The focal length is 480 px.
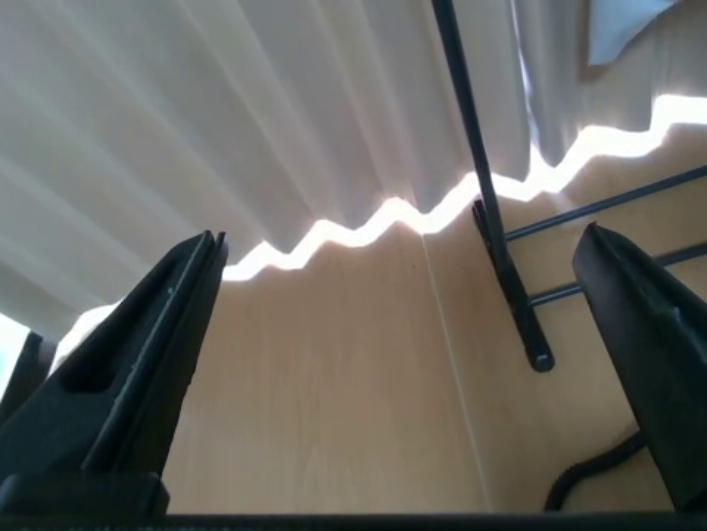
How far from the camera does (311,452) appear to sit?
93.2 centimetres

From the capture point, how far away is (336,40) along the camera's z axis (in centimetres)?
85.5

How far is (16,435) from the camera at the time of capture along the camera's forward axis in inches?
3.75

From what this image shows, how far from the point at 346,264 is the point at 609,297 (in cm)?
101.7

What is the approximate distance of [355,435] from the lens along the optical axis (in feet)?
3.00

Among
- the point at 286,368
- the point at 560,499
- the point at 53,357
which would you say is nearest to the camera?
the point at 560,499

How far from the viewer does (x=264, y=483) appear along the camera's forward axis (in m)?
0.93

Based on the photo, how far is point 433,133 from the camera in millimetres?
1004

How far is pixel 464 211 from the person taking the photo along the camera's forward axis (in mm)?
1100

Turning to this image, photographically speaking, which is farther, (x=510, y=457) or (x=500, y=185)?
(x=500, y=185)

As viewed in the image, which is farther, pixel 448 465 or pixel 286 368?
pixel 286 368

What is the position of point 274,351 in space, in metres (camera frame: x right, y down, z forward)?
(-0.177, 0.193, 1.100)

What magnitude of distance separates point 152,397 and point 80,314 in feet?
4.85

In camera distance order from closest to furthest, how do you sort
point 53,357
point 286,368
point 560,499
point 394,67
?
point 560,499 → point 394,67 → point 286,368 → point 53,357

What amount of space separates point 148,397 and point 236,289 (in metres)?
1.18

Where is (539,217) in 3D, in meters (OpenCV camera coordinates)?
(0.391, -0.101, 1.016)

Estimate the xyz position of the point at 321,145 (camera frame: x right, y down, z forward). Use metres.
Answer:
(-0.064, -0.242, 0.981)

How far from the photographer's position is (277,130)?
98.2cm

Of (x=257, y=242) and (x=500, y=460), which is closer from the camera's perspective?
(x=500, y=460)

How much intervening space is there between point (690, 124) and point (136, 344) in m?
1.19

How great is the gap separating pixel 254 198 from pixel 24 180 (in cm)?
46.6

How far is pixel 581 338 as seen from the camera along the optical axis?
0.84 m

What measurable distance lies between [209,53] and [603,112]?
783 millimetres
